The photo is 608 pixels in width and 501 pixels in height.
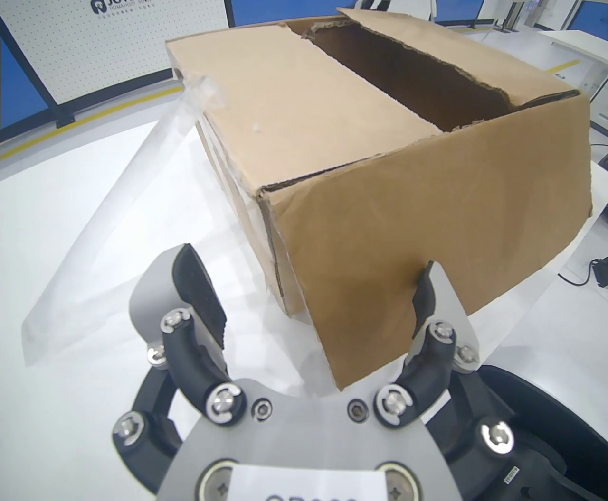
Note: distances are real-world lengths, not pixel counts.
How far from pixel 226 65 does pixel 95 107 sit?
246.9 cm

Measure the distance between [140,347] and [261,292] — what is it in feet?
0.418

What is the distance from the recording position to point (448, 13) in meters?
2.936

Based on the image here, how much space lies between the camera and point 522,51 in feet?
9.758

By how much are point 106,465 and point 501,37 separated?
5922 millimetres

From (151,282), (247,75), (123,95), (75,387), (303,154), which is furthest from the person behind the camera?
(123,95)

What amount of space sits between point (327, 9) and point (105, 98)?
7.299 feet

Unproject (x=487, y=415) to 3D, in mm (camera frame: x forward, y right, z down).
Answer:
(63, 54, 50)

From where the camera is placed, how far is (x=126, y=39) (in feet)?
4.940

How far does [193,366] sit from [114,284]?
0.833 feet

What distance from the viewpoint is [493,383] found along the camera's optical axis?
1.413 feet

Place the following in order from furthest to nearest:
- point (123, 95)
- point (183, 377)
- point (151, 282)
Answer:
point (123, 95) > point (151, 282) > point (183, 377)

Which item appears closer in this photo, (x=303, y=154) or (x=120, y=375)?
(x=303, y=154)

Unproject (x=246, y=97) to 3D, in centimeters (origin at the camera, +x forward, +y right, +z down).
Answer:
(13.9, -3.9, -9.6)

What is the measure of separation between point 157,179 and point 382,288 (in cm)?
36.5

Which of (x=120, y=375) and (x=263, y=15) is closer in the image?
(x=120, y=375)

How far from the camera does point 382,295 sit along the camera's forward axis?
0.132 m

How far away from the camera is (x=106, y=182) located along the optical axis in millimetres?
328

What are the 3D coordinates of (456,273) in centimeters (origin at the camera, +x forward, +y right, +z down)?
(15.0, 9.8, 1.5)

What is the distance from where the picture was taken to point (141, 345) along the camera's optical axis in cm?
21.3

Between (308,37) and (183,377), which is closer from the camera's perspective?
(183,377)

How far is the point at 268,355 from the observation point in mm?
212

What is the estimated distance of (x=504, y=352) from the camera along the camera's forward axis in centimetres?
47.6
